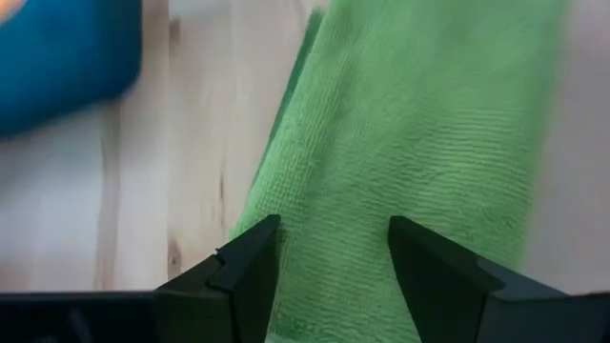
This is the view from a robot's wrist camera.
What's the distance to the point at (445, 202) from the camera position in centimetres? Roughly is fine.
11 cm
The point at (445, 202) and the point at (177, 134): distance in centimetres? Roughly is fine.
14 cm
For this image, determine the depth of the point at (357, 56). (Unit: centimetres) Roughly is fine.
13 cm
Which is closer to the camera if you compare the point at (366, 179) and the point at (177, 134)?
The point at (366, 179)
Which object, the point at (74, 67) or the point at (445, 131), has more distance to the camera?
The point at (74, 67)
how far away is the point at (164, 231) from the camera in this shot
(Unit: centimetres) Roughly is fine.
15 cm
